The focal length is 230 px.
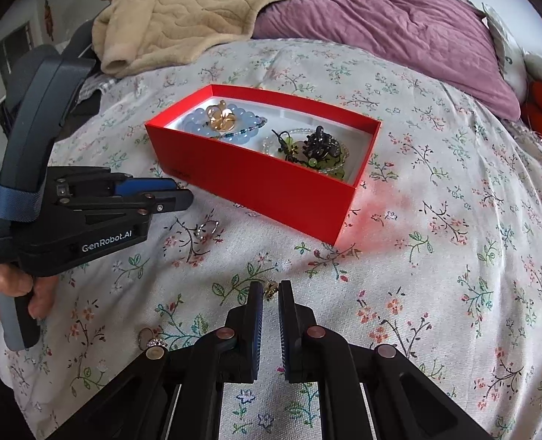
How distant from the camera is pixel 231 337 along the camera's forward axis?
0.240ft

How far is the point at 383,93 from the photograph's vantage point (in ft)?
0.926

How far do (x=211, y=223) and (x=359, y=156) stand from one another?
12.0 cm

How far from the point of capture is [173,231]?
16.5 centimetres

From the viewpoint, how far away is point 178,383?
5.9 cm

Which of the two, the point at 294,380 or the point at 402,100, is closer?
the point at 294,380

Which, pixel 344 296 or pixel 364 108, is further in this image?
pixel 364 108

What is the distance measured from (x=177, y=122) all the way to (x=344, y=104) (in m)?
0.217

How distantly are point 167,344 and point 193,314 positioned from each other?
2.7 centimetres

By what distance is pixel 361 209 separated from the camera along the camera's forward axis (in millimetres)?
176

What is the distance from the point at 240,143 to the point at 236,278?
10.0 centimetres

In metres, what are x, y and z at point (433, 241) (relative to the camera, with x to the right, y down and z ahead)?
(0.125, 0.015, 0.145)

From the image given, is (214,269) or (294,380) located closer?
(294,380)

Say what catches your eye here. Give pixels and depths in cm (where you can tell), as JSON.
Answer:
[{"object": "beige blanket", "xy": [174, 19]}, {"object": "red box", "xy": [278, 186], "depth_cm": 14.1}, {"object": "silver ring", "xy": [205, 229]}, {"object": "purple pillow", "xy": [390, 27]}]

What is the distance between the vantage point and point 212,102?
0.698ft

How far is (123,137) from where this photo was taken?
0.835 ft

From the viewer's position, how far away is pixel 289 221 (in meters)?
0.159

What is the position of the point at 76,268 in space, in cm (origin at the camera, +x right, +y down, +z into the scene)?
(-16.7, 3.9, 14.1)
